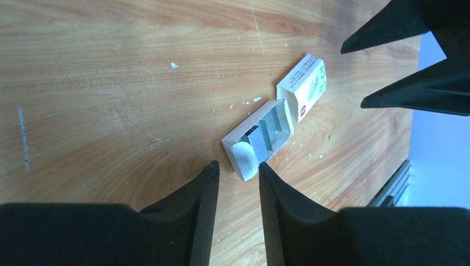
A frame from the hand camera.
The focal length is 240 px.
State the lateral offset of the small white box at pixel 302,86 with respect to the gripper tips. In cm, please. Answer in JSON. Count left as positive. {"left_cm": -5}
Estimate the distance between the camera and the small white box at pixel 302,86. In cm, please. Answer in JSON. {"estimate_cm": 18}
